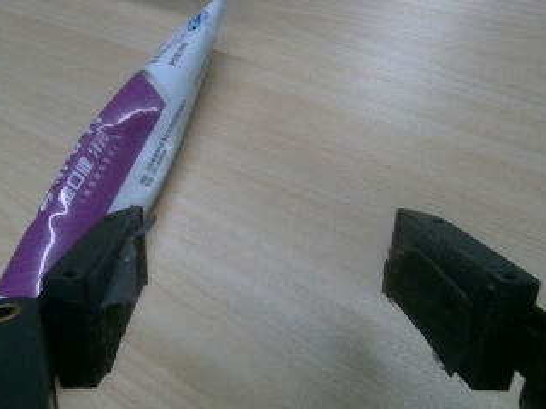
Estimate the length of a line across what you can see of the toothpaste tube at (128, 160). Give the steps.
True size ≈ 3.5 cm
Edges: (84, 135), (163, 180)
Size in the image = √((163 - 84)² + (180 - 135)²) = 91 px
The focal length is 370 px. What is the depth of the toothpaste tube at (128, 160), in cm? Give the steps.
Distance = focal length × true size / size in the image = 370 × 3.5 / 91 = 14.2 cm
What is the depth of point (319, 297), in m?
0.135
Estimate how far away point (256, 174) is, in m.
0.167
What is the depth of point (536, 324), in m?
0.064
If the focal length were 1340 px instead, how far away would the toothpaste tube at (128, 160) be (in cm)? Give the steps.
Distance = focal length × true size / size in the image = 1340 × 3.5 / 91 = 51.5 cm
